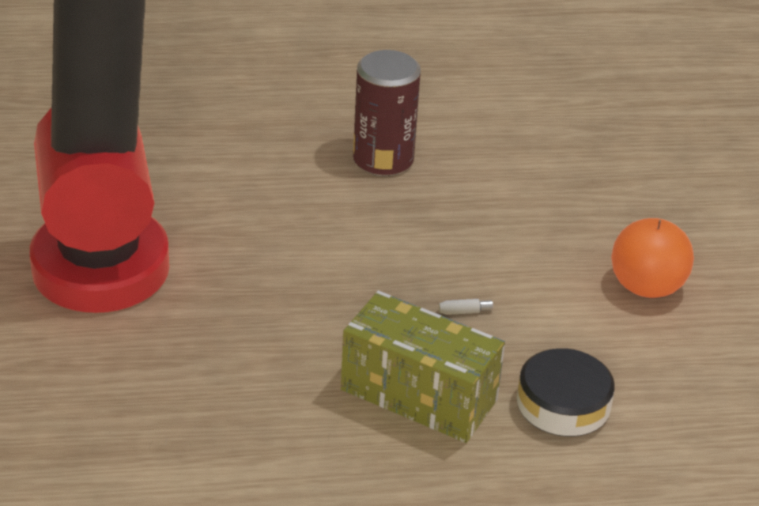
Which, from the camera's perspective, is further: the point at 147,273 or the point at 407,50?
the point at 407,50

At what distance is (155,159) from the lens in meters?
1.678

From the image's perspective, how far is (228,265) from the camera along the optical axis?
1549 millimetres

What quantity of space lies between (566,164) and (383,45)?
0.986 feet

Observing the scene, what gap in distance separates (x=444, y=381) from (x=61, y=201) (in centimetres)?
37.9

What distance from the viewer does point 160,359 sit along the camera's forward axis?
1442mm

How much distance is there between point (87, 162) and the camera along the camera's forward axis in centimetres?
138.8

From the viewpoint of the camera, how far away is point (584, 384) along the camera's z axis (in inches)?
54.80

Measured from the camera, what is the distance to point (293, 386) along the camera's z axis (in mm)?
1423

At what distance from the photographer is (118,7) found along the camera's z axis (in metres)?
1.312

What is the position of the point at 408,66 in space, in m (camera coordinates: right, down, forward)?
(0.030, -0.193, 1.618)

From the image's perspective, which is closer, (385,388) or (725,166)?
(385,388)

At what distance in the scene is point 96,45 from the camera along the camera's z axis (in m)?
1.329

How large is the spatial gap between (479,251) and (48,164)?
1.445 ft

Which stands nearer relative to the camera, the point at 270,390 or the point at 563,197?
the point at 270,390

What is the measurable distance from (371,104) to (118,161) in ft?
1.049

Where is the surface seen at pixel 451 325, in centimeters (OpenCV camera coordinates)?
(6.3, 6.4, 138.5)
